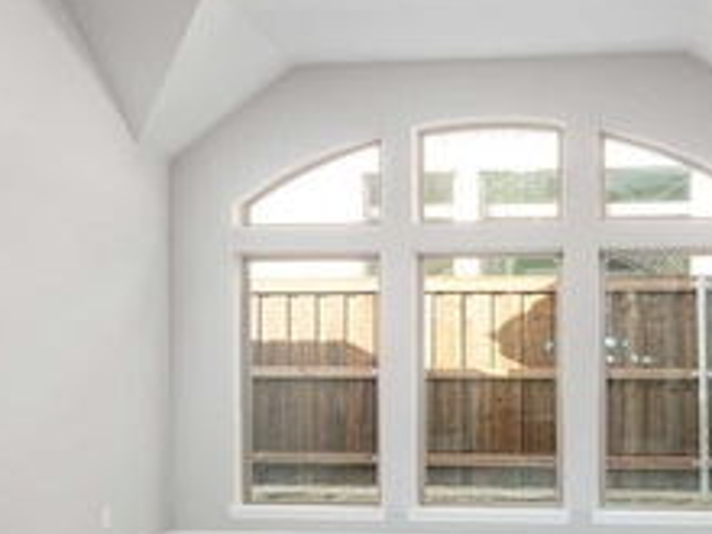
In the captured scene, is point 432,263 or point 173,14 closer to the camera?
point 173,14

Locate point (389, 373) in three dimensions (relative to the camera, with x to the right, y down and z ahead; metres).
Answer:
(0.21, 0.63, 5.55)

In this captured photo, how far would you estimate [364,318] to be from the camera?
576 cm

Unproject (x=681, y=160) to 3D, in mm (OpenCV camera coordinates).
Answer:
(1845, -597, 5338)

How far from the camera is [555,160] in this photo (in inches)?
218

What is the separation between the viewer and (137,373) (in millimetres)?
5292

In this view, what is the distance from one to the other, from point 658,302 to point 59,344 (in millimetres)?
3190

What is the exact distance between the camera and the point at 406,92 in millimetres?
5659

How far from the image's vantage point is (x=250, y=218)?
5.86m

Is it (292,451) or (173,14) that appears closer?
(173,14)

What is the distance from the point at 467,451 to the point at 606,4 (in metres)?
2.56

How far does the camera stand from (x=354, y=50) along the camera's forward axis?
5.48 meters

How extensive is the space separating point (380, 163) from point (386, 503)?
1968mm

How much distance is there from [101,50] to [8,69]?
70 cm

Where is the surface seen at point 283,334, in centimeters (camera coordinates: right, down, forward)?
(-41, 42, 586)

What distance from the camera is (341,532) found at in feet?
17.9

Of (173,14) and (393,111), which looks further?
(393,111)

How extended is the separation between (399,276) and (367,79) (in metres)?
1.14

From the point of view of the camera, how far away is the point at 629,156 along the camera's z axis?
5436 millimetres

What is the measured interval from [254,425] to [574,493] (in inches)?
77.1

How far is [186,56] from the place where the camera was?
16.2ft
